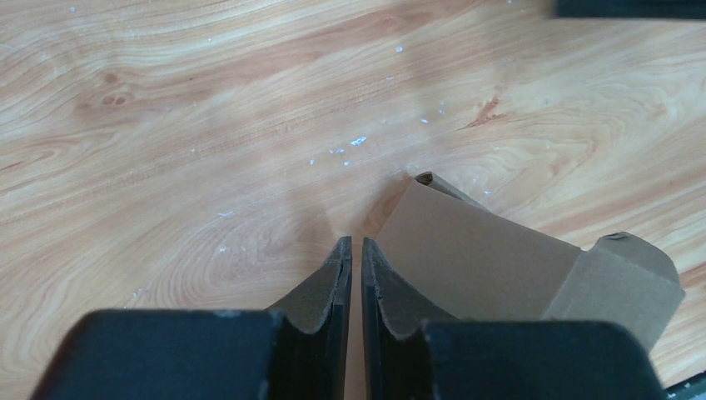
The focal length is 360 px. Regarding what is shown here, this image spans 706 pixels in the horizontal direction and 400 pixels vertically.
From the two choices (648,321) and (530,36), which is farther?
(530,36)

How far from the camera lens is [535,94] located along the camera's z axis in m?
0.204

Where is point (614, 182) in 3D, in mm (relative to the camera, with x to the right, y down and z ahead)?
(153, -13, 214)

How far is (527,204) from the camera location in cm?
20.7

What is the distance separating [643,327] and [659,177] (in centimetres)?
16.7

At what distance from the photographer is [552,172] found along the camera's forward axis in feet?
0.683

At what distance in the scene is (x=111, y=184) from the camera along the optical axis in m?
0.177

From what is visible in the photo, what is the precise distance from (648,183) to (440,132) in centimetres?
13.6

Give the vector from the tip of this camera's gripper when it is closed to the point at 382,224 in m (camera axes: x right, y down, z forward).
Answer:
(0.014, -0.006, 0.047)

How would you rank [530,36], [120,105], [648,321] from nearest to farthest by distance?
[648,321] → [120,105] → [530,36]

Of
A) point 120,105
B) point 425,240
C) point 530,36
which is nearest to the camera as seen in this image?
point 425,240

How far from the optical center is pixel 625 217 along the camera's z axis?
0.216 meters

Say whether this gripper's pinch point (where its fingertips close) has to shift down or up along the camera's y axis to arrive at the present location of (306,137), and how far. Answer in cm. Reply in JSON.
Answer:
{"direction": "up", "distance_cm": 5.2}

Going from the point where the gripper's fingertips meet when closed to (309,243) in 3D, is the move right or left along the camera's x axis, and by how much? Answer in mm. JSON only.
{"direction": "left", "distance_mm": 25}

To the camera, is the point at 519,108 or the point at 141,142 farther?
the point at 519,108

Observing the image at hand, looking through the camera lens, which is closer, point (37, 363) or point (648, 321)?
point (648, 321)

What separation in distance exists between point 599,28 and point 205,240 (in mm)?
251

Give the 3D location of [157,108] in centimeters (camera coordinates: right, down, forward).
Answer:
(-10.0, -4.7, 17.8)

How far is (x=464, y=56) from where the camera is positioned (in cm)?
19.7

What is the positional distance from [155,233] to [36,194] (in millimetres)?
58

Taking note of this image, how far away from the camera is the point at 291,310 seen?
7.7 centimetres

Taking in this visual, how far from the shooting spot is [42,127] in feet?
0.563

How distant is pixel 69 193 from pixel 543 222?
25.3 centimetres

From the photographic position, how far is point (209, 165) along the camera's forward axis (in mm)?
183

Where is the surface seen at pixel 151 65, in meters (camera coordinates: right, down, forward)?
(-0.103, -0.068, 0.176)

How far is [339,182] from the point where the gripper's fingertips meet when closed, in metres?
0.052

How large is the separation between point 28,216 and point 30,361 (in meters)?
0.072
